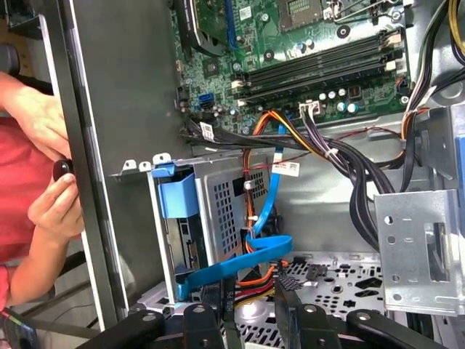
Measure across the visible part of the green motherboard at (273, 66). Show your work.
Actual size ~ 24.9 cm
Edge pixels: (176, 66), (405, 66)
Size in the image = 405 - 176 = 229 px
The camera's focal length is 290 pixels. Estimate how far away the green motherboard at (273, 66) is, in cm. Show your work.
Depth = focal length * actual size / size in the image = 290 * 24.9 / 229 = 31.5 cm
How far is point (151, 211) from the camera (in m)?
0.291
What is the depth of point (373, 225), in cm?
18.4
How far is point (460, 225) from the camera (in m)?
0.128
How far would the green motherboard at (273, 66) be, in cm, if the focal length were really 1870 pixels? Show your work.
Depth = focal length * actual size / size in the image = 1870 * 24.9 / 229 = 203.3 cm
